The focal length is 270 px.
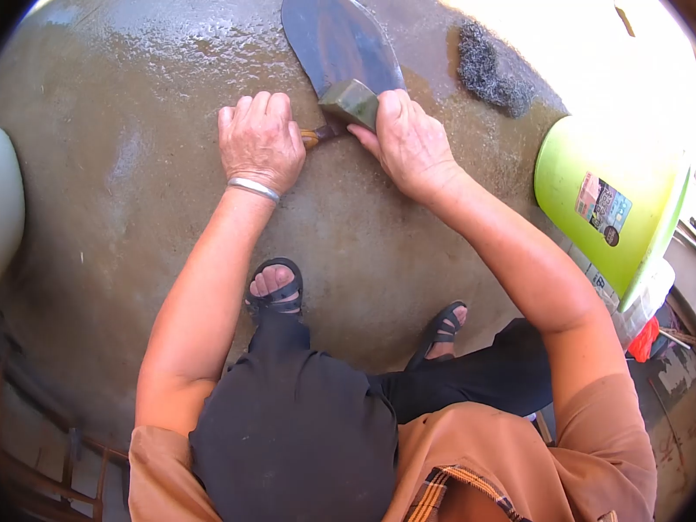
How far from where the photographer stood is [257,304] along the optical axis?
15.56 inches

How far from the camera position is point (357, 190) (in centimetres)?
37.0

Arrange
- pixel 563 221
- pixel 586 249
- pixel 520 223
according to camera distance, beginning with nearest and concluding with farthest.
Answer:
pixel 520 223 → pixel 586 249 → pixel 563 221

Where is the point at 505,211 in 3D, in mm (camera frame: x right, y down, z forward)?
(158, -50, 230)

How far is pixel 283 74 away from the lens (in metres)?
0.249

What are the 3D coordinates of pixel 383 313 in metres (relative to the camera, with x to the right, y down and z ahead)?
(0.075, 0.111, 0.554)

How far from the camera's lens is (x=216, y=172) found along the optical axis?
0.297 meters

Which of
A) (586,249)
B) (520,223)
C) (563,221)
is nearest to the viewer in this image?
(520,223)

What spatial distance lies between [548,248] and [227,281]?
316mm

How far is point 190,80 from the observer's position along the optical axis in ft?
0.705

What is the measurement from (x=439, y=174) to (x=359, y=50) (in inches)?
7.17

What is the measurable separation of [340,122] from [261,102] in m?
0.101

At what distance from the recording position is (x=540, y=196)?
42.6 cm

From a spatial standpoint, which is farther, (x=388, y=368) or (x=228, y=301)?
(x=388, y=368)

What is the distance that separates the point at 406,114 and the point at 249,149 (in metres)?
0.164

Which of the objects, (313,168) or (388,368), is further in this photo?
(388,368)

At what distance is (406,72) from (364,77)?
0.062m

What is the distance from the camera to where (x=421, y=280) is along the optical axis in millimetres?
519

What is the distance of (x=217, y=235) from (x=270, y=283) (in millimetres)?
166

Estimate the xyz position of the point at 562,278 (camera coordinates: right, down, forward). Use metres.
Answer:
(0.214, 0.016, 0.202)

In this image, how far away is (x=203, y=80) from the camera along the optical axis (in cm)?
22.1

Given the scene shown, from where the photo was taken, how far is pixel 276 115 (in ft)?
0.754
